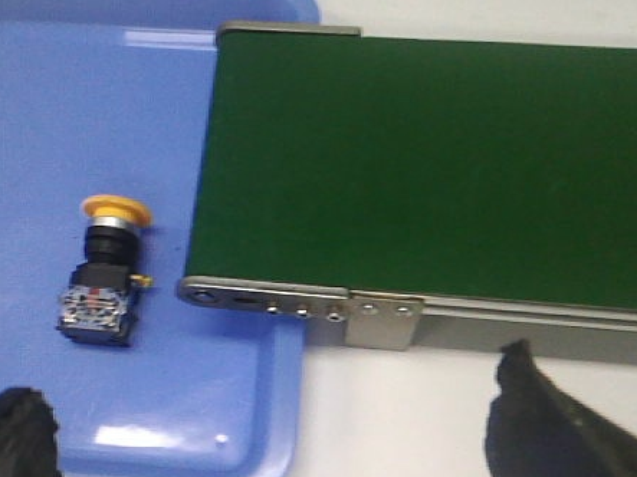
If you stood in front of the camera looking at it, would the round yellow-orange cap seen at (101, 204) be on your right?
yes
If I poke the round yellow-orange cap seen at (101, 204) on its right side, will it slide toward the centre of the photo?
no
